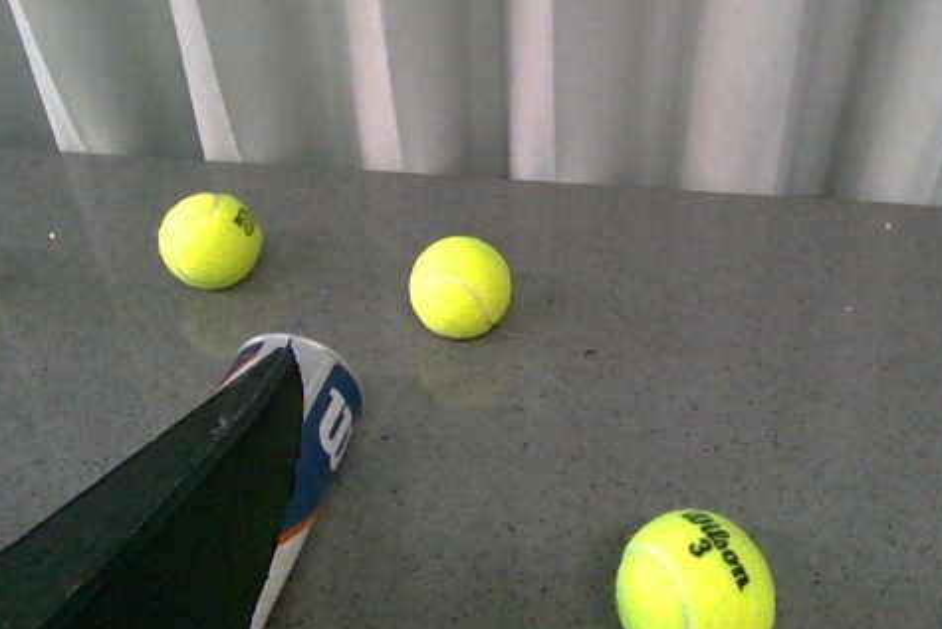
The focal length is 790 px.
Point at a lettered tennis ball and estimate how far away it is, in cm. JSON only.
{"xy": [695, 586], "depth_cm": 30.9}
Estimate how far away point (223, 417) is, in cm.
8.4
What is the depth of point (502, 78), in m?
0.705
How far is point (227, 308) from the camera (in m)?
0.558
